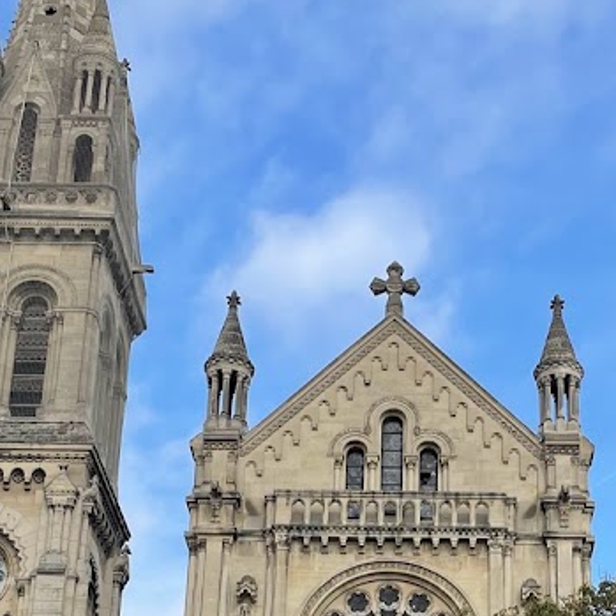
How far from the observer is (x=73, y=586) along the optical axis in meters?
45.5

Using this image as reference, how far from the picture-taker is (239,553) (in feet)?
139

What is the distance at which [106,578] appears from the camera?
164 ft

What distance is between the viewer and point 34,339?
50664 millimetres

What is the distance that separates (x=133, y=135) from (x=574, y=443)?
75.7 ft

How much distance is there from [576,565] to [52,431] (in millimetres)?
15588

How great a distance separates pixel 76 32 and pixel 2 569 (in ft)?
65.9

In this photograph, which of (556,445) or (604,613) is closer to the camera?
(604,613)

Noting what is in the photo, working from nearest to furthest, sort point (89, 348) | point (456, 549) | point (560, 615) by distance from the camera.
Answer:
point (560, 615)
point (456, 549)
point (89, 348)

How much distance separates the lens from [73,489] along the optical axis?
46.9 metres

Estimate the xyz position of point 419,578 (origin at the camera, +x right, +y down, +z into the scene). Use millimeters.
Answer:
(2778, 6772, 41912)

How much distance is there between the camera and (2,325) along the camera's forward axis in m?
50.4

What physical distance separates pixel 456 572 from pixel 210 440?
7300 mm

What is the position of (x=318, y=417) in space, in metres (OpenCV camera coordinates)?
(0.28, 2.90, 44.65)

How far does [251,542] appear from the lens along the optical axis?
42.5 meters

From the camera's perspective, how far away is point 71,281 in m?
51.2

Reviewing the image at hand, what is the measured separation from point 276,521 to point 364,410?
424 centimetres

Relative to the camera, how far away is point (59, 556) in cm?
4572

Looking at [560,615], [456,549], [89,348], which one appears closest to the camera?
[560,615]

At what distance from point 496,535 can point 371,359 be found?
6591 mm

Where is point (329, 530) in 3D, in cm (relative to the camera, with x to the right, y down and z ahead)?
(52, 560, 4226)

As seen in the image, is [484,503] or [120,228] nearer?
[484,503]
